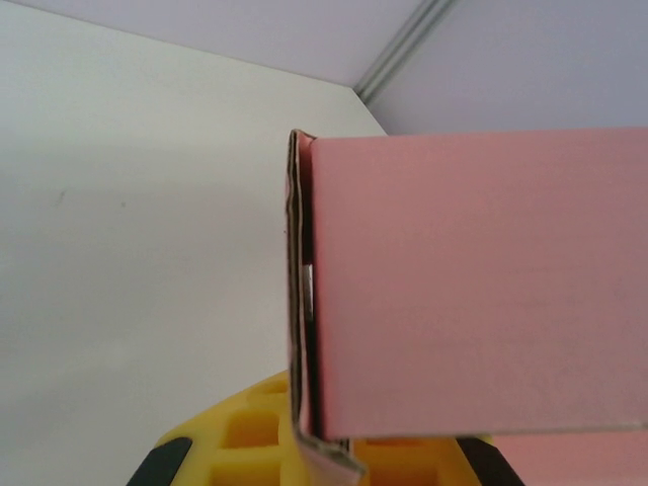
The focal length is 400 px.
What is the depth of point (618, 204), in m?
0.063
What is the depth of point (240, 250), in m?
0.346
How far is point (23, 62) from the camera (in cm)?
32.7
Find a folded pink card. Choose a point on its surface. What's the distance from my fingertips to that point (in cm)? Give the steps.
Where the fingertips would meet: pixel (328, 390), depth ≈ 9.3 cm
Folded pink card: pixel (476, 285), depth ≈ 5.9 cm
Ahead = object depth − fingertip depth = 5.9 − 9.3 = -3.4 cm
Right of the fingertips ≈ 2.1 cm
Down from the fingertips ≈ -2.8 cm
Total distance = √(ahead² + right² + down²) = √((-3.4)² + 2.1² + (-2.8)²) = 4.9 cm
